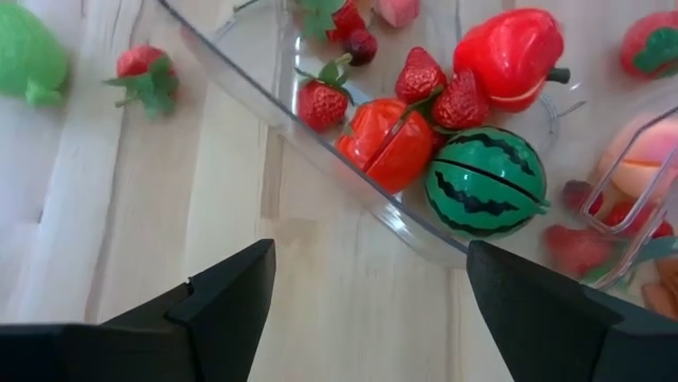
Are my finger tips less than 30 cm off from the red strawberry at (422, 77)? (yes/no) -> Yes
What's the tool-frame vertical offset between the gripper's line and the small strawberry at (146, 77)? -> 5.1 cm up
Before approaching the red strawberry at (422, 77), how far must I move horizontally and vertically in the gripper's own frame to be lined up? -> 3.8 cm to the right; 5.1 cm up
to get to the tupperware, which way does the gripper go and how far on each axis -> 17.2 cm to the right; 2.0 cm up; 14.8 cm forward
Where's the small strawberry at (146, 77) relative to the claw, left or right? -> Left
